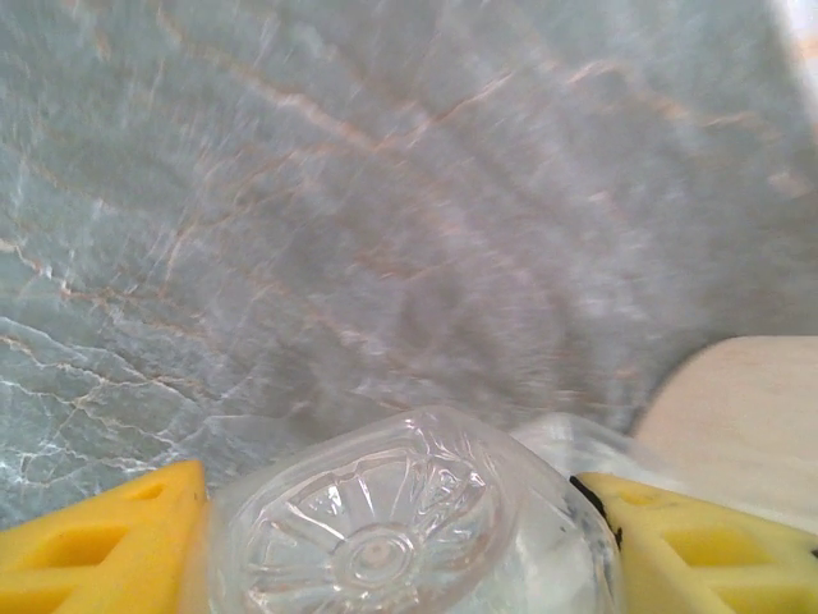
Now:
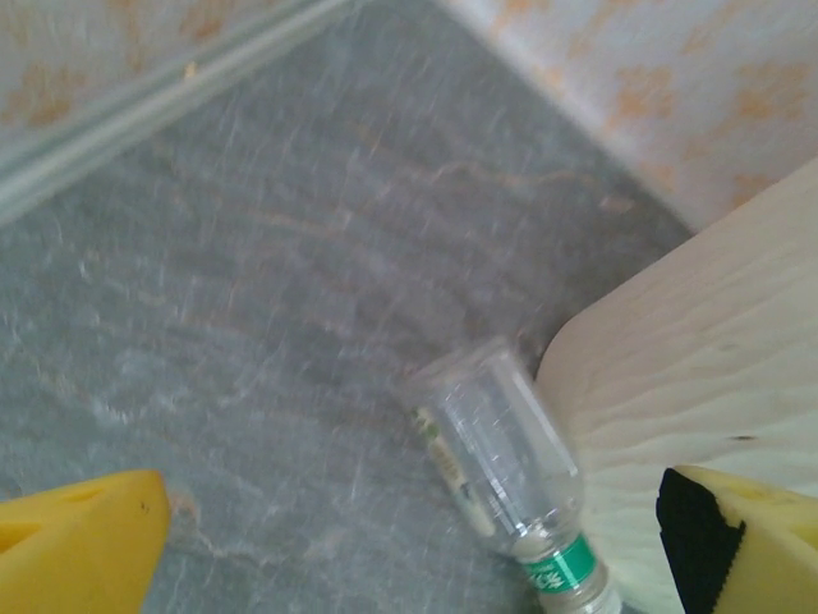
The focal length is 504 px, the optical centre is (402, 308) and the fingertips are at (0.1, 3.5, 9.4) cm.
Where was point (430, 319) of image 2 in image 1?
[511, 338]
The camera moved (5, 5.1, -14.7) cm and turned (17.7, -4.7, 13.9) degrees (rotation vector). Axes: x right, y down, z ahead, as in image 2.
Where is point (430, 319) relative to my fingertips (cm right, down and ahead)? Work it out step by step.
Same point in image 1: (511, 338)
Lens distortion: small
With the camera's turn undone = (511, 338) rotated by (-17.7, 4.7, -13.9) degrees = (588, 468)
Shift in x = 588 − 430 = 158 px
Pixels from centre = 588 − 402 = 186 px
Depth = (focal length × move right − pixels from centre × move ahead) / shift = (504 × 5 − 186 × (-14.7)) / 158 = (2520 − (-2734.2)) / 158 = 5254.2 / 158 = 33.3 cm
Right of the camera = (x − centre x) × depth / focal length = (430 − 402) × 33.3 / 504 = 1.8 cm
Down from the camera = (y − centre y) × depth / focal length = (319 − 308) × 33.3 / 504 = 0.7 cm
Offset = (right, down, depth) − fingertips = (1.8, 0.7, 33.3) − (0.1, 3.5, 9.4) = (1.7, -2.8, 23.9) cm
Between the fingers? no
